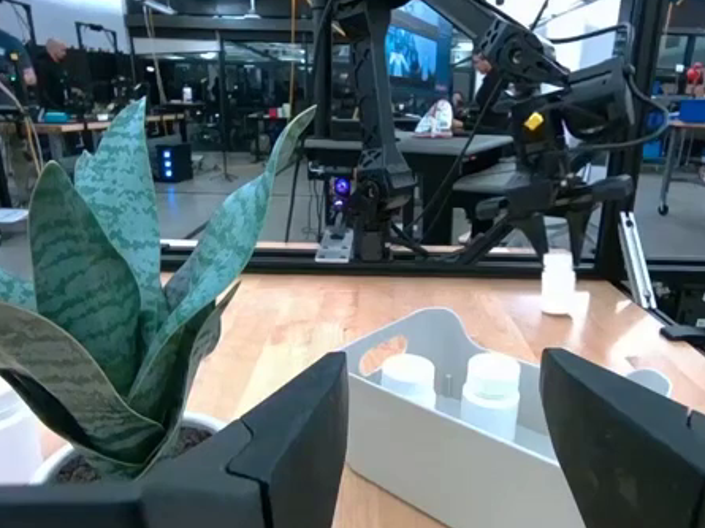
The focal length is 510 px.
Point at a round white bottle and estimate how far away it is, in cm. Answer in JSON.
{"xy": [490, 405], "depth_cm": 35.1}
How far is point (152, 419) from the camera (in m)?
0.223
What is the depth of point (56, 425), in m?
0.204
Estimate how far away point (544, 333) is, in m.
0.596
